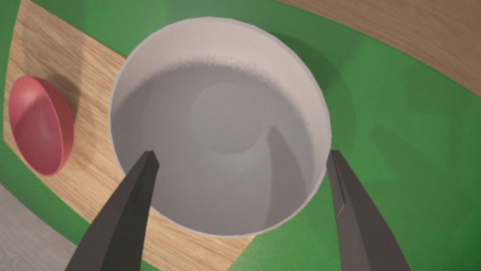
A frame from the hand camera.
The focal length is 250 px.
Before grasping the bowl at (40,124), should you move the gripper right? no
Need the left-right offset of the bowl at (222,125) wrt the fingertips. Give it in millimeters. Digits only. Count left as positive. 27
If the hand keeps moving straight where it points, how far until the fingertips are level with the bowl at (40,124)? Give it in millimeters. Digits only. 130
